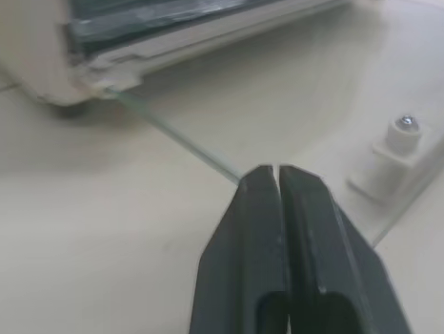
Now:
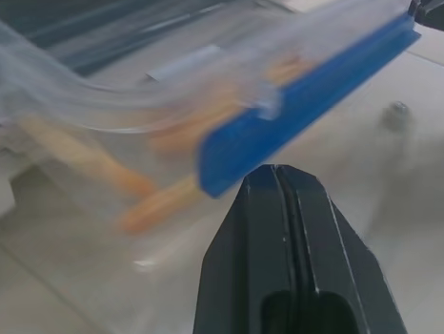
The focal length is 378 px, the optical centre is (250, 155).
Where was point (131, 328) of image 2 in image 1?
[220, 196]
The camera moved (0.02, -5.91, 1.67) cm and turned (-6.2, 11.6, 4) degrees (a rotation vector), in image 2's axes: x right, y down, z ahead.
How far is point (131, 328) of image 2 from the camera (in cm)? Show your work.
Same point in image 1: (220, 196)
Lens distortion: small
Without the rotation = (220, 196) rotated by (6.2, -11.6, -4) degrees = (143, 160)
Parallax in y = 160 - 328 = -168 px
Pixels from centre = 160 - 155 = 5 px
Depth = (focal length * move down - pixels from centre * move ahead) / parallax = (378 * (-5.91) - 5 * 1.67) / (-168) = (-2233.98 - 8.35) / (-168) = -2242.33 / (-168) = 13.3 cm
